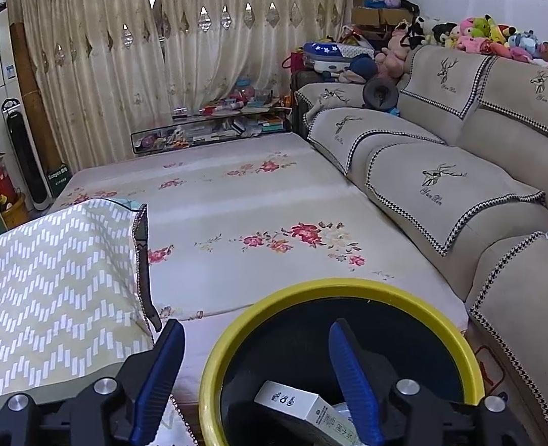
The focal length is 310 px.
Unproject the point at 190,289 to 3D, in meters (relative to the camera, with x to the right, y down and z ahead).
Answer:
(-0.272, 0.215, 0.978)

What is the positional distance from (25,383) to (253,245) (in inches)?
40.45

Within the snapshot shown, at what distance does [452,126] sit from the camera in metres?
1.436

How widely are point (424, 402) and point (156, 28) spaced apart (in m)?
2.885

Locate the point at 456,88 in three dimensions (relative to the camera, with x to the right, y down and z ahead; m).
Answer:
(1.018, -0.763, 1.402)

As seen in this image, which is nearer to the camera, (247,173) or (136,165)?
(247,173)

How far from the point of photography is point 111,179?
1891 millimetres

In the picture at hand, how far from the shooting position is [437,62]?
59.58 inches

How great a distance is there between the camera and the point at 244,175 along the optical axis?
1.733 meters

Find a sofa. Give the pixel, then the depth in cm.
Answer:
(487, 202), 80.8 cm

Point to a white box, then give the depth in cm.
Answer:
[305,412], 25.9 cm

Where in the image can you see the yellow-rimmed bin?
(340, 290)

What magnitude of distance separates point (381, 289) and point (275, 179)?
141.1cm

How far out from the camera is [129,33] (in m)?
2.081

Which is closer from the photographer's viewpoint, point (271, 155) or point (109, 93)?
point (271, 155)

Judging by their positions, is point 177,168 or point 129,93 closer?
point 177,168

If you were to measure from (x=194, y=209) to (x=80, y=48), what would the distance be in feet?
6.531

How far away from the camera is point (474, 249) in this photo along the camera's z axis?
0.772 metres

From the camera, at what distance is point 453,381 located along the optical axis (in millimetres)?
218

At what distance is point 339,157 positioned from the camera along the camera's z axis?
1.593 meters
